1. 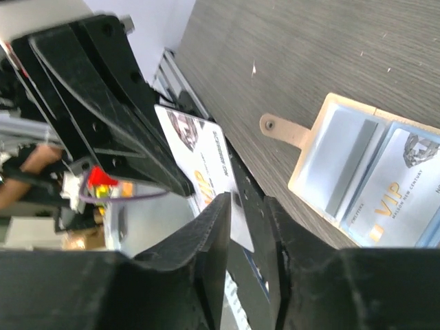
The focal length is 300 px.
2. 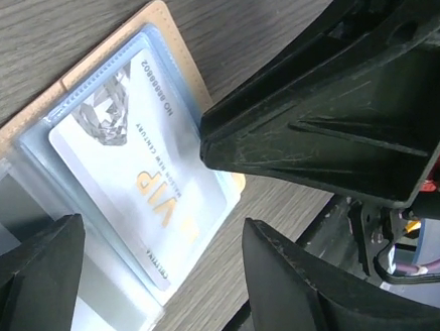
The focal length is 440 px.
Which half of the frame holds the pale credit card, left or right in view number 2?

Left.

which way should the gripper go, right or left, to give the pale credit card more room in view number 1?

Left.

